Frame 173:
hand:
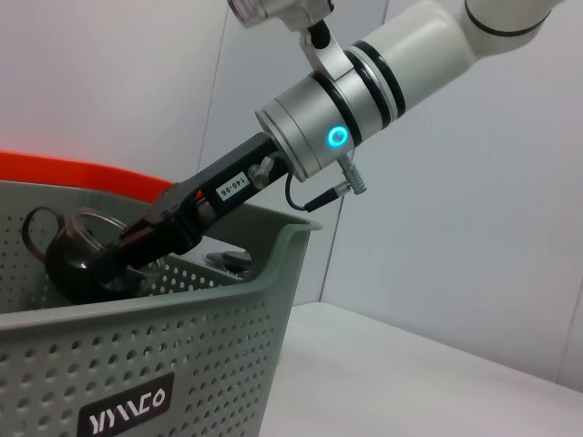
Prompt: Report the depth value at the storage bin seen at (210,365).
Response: 31.9 cm

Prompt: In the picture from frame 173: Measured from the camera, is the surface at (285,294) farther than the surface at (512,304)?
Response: no

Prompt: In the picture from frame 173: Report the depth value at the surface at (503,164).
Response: 86.9 cm

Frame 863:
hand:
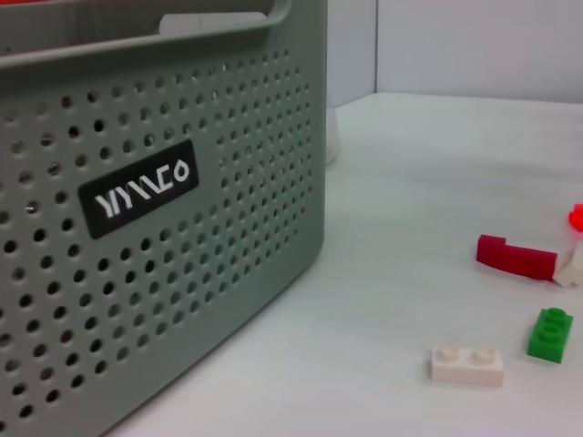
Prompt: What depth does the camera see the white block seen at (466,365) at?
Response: 25.9 cm

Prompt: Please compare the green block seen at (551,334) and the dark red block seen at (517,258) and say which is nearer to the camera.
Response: the green block

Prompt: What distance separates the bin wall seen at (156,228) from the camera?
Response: 23.0 cm

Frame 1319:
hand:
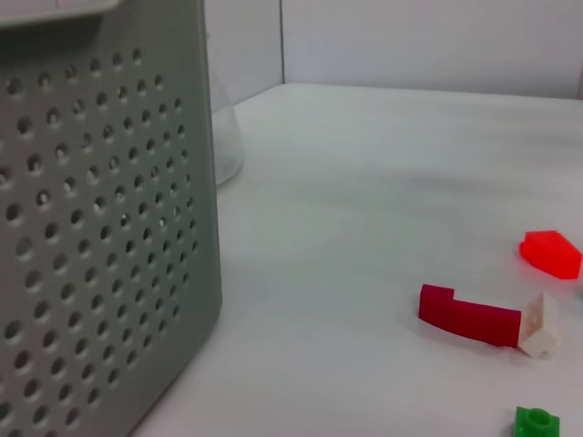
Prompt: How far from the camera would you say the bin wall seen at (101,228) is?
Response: 18.0 cm

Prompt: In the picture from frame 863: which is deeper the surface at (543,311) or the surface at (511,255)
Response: the surface at (511,255)

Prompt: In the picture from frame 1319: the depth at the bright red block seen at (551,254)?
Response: 32.0 cm

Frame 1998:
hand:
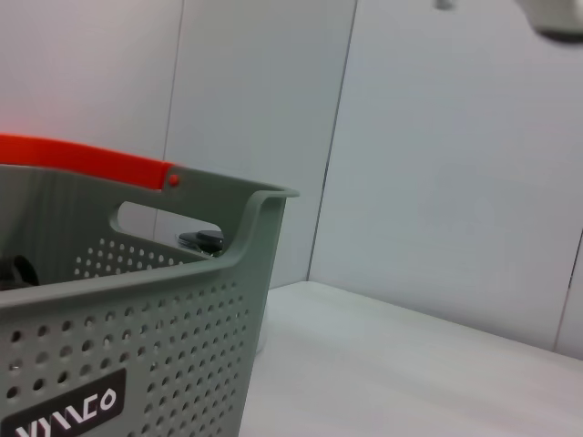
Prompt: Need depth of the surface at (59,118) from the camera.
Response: 48.5 cm

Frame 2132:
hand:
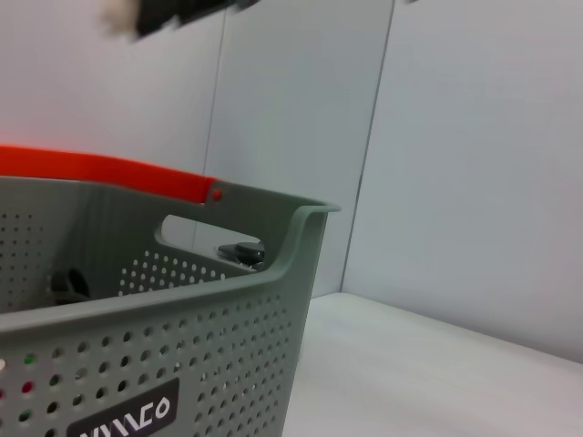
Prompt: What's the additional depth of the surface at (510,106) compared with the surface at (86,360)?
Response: 62.0 cm

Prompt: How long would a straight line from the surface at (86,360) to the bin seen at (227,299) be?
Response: 8.0 cm

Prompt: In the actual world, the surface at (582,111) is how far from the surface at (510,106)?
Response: 9.5 cm

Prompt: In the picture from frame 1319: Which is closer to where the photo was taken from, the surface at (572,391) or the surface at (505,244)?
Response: the surface at (572,391)

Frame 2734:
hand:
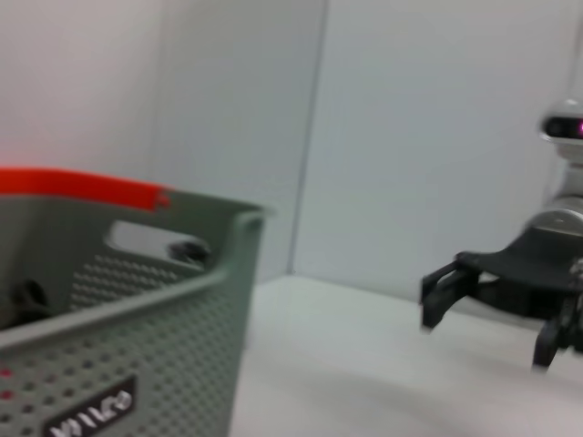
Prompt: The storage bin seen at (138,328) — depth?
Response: 28.6 cm

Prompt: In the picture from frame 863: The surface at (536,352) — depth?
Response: 27.4 cm

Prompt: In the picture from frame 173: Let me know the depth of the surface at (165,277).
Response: 49.7 cm

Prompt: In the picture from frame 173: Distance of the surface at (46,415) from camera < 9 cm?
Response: no

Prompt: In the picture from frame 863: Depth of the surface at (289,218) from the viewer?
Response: 32.1 cm

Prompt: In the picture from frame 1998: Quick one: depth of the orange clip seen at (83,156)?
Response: 46.2 cm

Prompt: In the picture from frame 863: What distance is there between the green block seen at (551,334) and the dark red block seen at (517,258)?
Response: 8.5 cm

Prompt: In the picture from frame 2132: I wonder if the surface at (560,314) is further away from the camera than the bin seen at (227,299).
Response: yes

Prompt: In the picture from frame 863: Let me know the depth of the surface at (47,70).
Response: 17.7 cm

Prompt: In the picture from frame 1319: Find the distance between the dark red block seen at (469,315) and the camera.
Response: 27.0 cm

